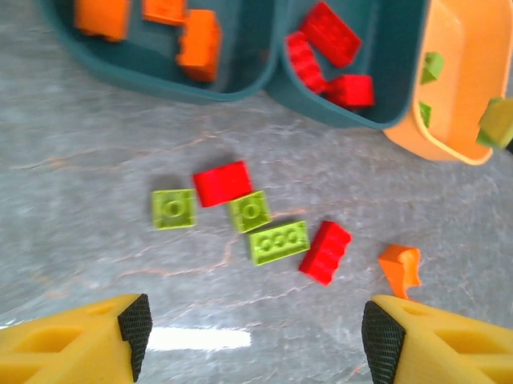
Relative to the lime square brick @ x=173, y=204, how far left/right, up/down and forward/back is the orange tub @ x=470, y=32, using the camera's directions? right: 15.1 in / up: 9.6 in / forward: 7.5 in
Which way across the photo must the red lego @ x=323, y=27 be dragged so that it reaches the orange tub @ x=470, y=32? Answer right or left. right
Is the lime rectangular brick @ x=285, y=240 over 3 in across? no
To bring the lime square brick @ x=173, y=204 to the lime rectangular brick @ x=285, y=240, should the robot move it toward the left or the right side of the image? right
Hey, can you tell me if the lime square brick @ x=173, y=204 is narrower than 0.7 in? no
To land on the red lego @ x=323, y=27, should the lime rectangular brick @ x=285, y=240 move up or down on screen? up
